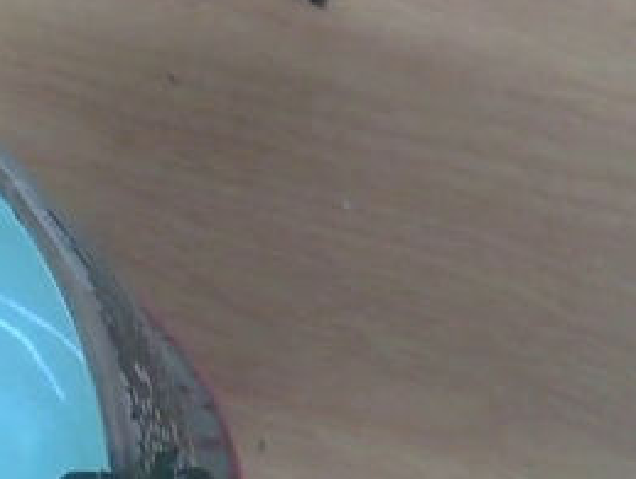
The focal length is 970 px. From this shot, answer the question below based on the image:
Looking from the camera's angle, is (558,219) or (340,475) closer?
(340,475)

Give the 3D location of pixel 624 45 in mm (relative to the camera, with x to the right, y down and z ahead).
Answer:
(94, -61, 321)

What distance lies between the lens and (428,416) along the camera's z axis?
0.960ft

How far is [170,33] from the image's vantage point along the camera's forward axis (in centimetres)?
29.0

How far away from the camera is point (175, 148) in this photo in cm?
28.6

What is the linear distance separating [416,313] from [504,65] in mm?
82

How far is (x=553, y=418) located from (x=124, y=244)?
0.441ft

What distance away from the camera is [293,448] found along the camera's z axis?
28.3 centimetres

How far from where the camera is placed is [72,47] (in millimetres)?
283

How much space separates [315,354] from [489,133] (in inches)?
3.41

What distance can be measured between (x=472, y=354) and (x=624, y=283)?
0.05 metres

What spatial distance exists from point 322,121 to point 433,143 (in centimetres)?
3.4

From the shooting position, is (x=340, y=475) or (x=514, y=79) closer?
(x=340, y=475)

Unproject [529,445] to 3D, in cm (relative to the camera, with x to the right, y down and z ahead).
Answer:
(5.9, 5.9, 29.8)

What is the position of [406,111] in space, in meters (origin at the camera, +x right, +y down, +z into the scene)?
(0.026, -0.039, 0.303)

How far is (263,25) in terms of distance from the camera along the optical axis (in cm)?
29.7

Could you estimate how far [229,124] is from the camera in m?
0.29

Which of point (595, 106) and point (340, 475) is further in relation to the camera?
point (595, 106)

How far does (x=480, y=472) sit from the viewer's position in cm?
29.4

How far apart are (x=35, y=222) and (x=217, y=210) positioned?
179 millimetres

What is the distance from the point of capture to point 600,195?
31.3 centimetres
